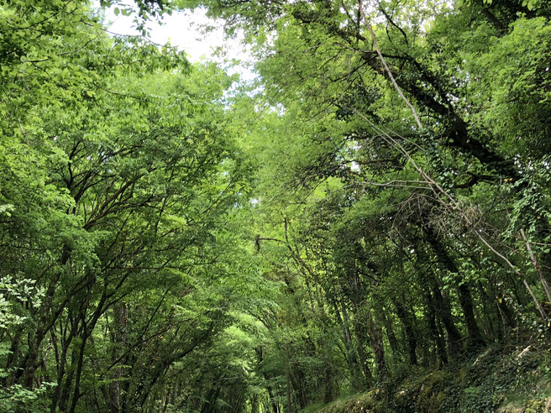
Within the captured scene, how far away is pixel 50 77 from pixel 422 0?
31.4 ft

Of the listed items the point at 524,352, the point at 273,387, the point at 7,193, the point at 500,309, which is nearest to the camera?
the point at 7,193

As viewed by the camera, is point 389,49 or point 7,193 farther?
point 389,49

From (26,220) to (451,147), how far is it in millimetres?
8958

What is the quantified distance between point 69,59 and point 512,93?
22.7 ft

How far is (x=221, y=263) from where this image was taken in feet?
41.8

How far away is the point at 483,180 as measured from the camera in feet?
35.5

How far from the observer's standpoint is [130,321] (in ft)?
63.6

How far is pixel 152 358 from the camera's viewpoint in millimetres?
20061

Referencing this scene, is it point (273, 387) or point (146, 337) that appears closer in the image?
point (146, 337)

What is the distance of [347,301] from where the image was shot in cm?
1917

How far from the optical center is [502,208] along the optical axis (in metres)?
10.3

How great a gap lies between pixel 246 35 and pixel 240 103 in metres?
1.46

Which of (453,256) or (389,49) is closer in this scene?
(389,49)

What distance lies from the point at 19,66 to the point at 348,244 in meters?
9.59

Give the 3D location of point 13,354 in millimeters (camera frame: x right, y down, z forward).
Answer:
(-6761, 3817, 11063)

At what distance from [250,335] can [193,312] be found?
25.5ft

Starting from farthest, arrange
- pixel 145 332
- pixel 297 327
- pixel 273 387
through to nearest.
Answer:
pixel 273 387, pixel 297 327, pixel 145 332

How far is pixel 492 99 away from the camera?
888cm

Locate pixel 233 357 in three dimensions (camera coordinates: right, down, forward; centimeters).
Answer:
(-271, 945, 2867)

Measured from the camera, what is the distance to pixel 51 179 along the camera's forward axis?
9868mm

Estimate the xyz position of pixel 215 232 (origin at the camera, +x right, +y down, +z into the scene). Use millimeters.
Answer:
(-1571, 700, 11940)

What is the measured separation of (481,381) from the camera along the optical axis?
11227mm
